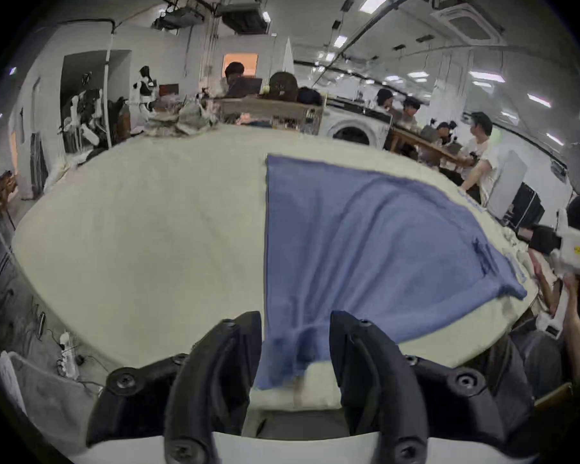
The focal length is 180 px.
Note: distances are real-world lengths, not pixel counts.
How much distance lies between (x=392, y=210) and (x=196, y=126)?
2.637 feet

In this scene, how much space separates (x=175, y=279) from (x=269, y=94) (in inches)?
57.42

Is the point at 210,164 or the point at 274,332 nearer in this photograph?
the point at 274,332

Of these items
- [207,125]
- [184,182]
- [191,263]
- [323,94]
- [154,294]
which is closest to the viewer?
[154,294]

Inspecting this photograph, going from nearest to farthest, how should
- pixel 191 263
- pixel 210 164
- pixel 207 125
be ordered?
pixel 191 263, pixel 210 164, pixel 207 125

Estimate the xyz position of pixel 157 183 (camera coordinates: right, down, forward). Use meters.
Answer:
(-0.260, -0.095, 0.289)

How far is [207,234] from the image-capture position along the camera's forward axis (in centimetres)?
21.2

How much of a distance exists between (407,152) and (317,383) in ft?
8.758

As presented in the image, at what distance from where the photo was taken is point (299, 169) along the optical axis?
1.296ft

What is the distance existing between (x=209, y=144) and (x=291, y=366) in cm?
61.1

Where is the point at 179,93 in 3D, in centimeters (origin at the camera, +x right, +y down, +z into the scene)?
(-327.1, -409.5, 371.2)

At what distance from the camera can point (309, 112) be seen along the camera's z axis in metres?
1.264

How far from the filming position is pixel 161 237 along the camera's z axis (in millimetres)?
194

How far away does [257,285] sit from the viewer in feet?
0.565

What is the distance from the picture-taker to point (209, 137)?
0.587 metres

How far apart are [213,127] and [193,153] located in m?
0.431

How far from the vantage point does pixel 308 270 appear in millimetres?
196

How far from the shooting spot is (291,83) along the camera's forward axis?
1096mm

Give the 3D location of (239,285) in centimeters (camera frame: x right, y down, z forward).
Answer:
(-4.9, 5.2, 16.9)

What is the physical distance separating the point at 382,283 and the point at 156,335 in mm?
241

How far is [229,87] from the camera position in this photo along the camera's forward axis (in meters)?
1.059

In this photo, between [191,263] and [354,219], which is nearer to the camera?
[191,263]

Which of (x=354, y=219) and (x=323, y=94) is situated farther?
(x=323, y=94)
